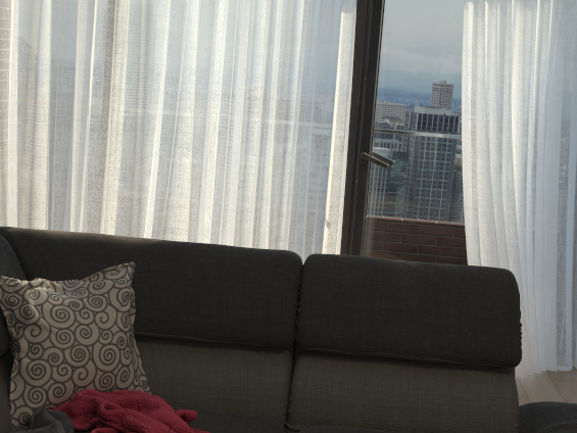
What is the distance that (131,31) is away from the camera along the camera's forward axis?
4127 millimetres

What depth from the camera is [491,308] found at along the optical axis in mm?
2600

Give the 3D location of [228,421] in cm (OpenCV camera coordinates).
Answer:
(-15, 53, 239)

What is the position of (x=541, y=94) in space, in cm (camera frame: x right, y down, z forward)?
(113, -55, 398)

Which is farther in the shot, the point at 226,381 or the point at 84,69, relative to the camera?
the point at 84,69

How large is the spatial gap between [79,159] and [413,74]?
1.68 metres

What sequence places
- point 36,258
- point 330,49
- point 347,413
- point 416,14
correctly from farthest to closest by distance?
point 416,14 > point 330,49 > point 36,258 > point 347,413

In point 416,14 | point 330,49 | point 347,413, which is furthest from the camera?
point 416,14

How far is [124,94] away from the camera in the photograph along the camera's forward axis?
13.7ft

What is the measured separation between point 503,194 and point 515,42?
69 centimetres

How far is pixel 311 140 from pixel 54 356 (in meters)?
2.04

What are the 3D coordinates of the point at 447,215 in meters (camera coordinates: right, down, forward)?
(0.81, 0.00, 4.58)

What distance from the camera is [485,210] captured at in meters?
3.94

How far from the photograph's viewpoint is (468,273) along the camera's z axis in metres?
2.70

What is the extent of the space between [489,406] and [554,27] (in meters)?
2.11

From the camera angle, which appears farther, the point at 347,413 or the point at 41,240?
the point at 41,240

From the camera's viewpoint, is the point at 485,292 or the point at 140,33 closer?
the point at 485,292

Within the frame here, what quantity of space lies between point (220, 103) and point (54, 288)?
1858 mm

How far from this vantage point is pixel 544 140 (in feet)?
13.2

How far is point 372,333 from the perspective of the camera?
258cm

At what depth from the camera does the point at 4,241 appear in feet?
8.95

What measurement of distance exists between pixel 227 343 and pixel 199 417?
296 mm

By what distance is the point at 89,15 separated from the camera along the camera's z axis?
4.12 meters
